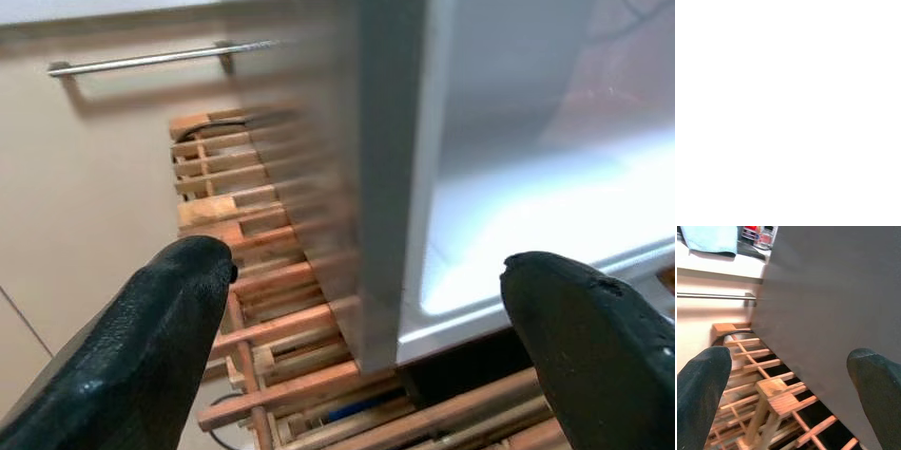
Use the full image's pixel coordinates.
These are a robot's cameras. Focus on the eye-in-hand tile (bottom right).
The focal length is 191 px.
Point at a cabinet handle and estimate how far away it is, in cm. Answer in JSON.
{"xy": [709, 296], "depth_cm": 39.9}
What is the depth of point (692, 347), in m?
0.483
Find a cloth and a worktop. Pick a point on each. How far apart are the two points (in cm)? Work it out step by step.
Cloth: at (711, 238), depth ≈ 37.0 cm
Worktop: at (680, 256), depth ≈ 34.2 cm
Difference across the image ≈ 6.6 cm
Depth difference = 37.0 − 34.2 = 2.8 cm
Distance = √(difference across the image² + depth difference²) = √(6.6² + 2.8²) = 7.2 cm
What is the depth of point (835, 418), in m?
0.340
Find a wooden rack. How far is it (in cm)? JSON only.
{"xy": [765, 397], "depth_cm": 34.9}
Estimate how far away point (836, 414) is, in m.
0.339
